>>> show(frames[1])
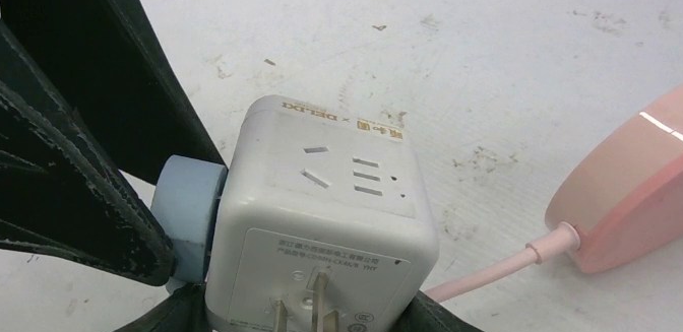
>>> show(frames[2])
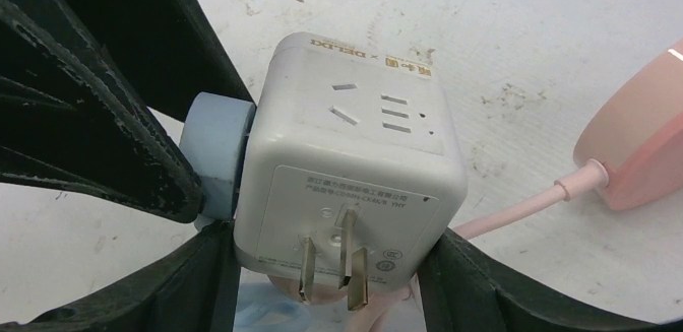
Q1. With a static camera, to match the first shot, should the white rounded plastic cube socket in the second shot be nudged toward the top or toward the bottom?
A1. toward the bottom

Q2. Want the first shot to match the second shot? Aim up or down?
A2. down

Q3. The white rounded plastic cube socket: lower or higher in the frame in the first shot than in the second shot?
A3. lower

